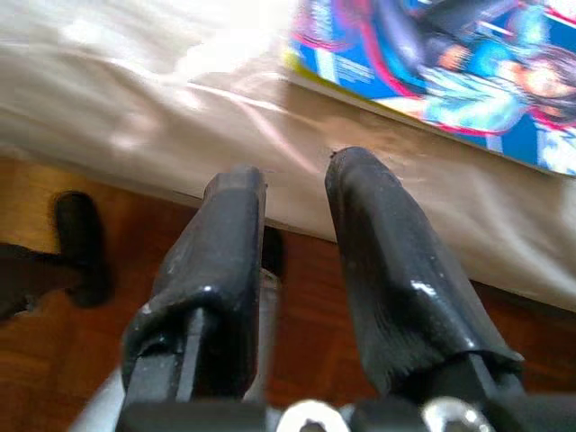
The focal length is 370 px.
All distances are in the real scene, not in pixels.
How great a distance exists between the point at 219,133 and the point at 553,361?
1.012m

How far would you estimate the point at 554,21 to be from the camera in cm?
21.7

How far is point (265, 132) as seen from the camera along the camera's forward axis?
0.736ft

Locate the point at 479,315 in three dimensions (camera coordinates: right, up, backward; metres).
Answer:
(0.037, -0.020, -0.069)

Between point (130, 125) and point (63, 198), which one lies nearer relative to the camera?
point (130, 125)

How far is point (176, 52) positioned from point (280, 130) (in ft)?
0.253

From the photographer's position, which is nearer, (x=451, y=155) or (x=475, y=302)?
(x=475, y=302)

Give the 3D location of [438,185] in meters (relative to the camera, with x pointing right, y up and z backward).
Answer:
(0.099, 0.017, -0.231)

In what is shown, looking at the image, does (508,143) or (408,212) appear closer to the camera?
(408,212)

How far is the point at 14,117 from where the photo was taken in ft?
0.780

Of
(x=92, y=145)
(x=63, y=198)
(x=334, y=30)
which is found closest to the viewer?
(x=334, y=30)

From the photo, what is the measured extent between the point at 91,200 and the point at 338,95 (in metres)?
0.608

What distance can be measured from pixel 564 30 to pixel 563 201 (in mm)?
106

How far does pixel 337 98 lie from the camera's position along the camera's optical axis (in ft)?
0.702

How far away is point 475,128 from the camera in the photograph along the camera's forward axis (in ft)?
0.710

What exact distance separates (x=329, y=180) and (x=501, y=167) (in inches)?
7.18

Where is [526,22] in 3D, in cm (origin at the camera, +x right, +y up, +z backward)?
(14.6, 11.6, -21.6)

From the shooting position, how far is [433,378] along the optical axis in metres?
0.068

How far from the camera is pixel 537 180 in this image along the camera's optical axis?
0.230 meters

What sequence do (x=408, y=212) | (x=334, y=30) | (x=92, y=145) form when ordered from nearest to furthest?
(x=408, y=212) < (x=334, y=30) < (x=92, y=145)

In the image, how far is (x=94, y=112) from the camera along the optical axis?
22.8cm

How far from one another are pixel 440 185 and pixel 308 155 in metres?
0.088

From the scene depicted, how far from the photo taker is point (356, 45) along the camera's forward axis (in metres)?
0.203
